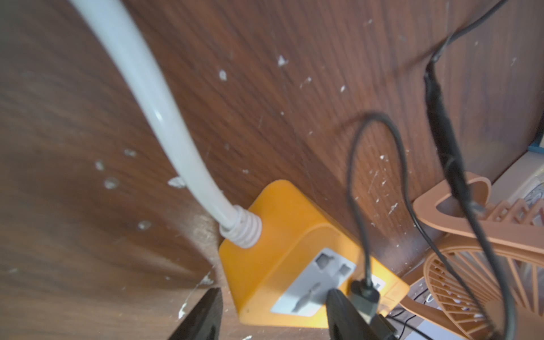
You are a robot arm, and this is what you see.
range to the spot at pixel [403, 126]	11.5 centimetres.
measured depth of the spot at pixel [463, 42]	10.7 centimetres.
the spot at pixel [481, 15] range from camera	10.5 centimetres.
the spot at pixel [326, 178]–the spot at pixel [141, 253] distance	8.8 centimetres.
